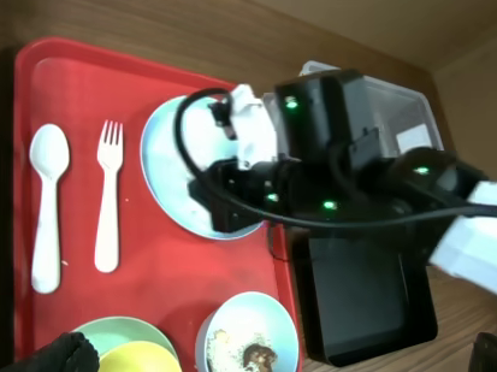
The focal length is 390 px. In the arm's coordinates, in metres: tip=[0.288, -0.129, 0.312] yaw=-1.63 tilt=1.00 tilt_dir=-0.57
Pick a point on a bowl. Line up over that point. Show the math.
Bowl: at (252, 308)
Going straight down, the gripper lands at: (54, 358)
Error right in the image ≈ 0.203 m
Error up in the image ≈ 0.061 m
Image right, in the arm's axes = (cos(yaw), sin(yaw)) = (cos(-1.63), sin(-1.63)) = (-0.059, -0.998)
Image up, in the arm's axes = (-sin(yaw), cos(yaw)) = (0.998, -0.059)
Move = error right * image right + error up * image up = 0.203 * (-0.059, -0.998) + 0.061 * (0.998, -0.059) = (0.049, -0.206) m
Goal = tip + move = (0.288, -0.129) + (0.049, -0.206) = (0.337, -0.335) m
Length of the move = sqrt(0.049^2 + (-0.206)^2) = 0.212 m
Lined up before moving (within 0.02 m)? 0.212 >= 0.02, so no
